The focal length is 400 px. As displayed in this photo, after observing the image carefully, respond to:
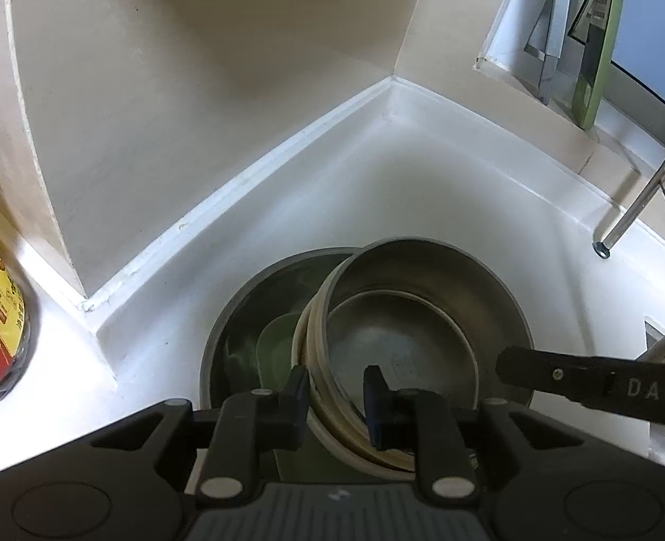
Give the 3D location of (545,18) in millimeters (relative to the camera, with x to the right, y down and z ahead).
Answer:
(298, -358, 414)

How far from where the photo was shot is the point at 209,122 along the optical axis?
21.5cm

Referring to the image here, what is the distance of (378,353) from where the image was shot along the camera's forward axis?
19.7cm

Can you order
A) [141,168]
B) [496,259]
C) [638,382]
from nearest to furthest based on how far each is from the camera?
1. [638,382]
2. [141,168]
3. [496,259]

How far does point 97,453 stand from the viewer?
63mm

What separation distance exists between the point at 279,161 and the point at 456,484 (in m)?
0.29

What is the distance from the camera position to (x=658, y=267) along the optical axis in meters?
0.45

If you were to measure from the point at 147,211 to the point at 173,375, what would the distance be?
0.348 feet

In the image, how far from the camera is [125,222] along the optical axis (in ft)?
0.63

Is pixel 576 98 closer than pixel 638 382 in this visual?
No

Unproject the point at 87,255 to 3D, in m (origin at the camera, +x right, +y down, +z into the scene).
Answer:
(-0.126, -0.008, 0.174)

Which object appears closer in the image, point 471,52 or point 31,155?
point 31,155

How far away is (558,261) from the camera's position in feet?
1.37

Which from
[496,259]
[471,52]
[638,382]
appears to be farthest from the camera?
[471,52]

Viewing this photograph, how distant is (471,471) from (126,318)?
0.21 meters

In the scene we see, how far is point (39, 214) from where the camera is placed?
15.1 centimetres

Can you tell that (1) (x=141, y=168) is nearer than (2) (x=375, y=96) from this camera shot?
Yes

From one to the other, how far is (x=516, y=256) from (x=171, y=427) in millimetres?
403

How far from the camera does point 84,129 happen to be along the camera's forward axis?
13.5cm

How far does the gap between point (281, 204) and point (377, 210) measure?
0.331 ft

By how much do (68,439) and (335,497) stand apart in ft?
0.72

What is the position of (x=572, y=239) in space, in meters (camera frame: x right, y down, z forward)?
(0.321, -0.043, 0.457)

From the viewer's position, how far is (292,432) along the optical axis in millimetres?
96
